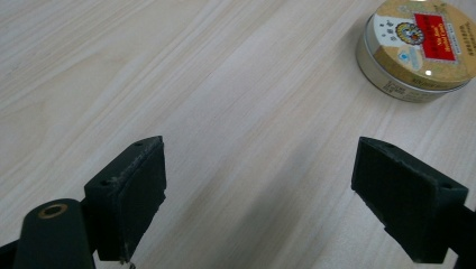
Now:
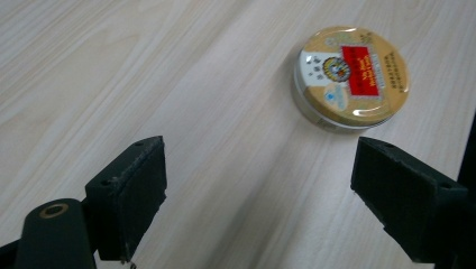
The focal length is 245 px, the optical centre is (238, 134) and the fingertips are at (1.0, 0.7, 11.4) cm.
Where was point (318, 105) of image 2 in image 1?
[390, 65]
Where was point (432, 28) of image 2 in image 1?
out of view
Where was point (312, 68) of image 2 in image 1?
[385, 30]
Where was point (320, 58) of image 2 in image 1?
[393, 22]
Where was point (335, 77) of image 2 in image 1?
[409, 40]
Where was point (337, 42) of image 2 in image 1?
[410, 9]
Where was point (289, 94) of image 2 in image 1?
[354, 60]
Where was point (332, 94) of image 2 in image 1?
[406, 55]
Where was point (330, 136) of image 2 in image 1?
[395, 103]
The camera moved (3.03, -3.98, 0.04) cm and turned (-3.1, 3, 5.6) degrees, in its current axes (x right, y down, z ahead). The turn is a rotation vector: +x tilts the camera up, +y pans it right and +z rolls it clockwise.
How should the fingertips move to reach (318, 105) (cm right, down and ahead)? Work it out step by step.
Match in image 1: (390, 65)
Lens distortion: small
Corrected for the turn = (390, 65) rotated by (3.1, -3, -5.6) degrees = (367, 39)
Shift in y = 39 - 105 = -66 px
Pixels from centre = 39 - 134 = -95 px
Depth = (focal length * move down - pixels from centre * move ahead) / shift = (245 * (-3.98) - (-95) * 0.04) / (-66) = (-975.1 - (-3.8)) / (-66) = -971.3 / (-66) = 14.7 cm
Right of the camera = (x - centre x) * depth / focal length = (318 - 238) * 14.7 / 245 = 4.8 cm
Down from the camera = (y - centre y) * depth / focal length = (105 - 134) * 14.7 / 245 = -1.7 cm
Offset = (right, down, depth) - fingertips = (4.8, -1.7, 14.7) - (1.0, 0.7, 11.4) = (3.8, -2.4, 3.3) cm
Between the fingers? no
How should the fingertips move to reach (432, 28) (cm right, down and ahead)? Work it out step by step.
Match in image 1: out of view, so can't triangulate
Depth by eye: about 19.9 cm
Right of the camera: about 16.0 cm
Down from the camera: about -8.8 cm
Offset = (right, down, depth) - fingertips = (16.0, -8.8, 19.9) - (1.0, 0.7, 11.4) = (15.0, -9.5, 8.5) cm
Between the fingers? no
